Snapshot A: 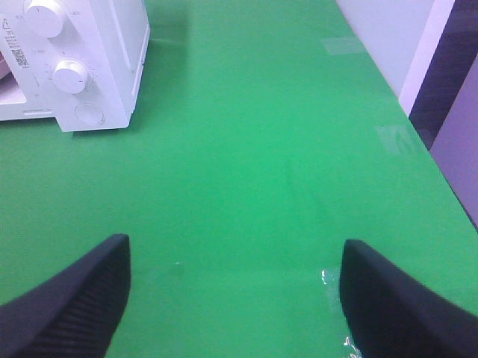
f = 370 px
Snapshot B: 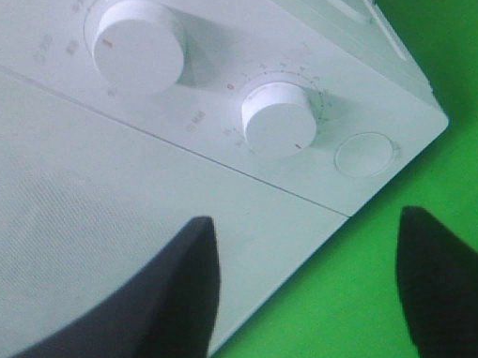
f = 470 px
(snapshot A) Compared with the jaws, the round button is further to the left in the image.
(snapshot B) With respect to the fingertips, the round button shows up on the right side of the frame.
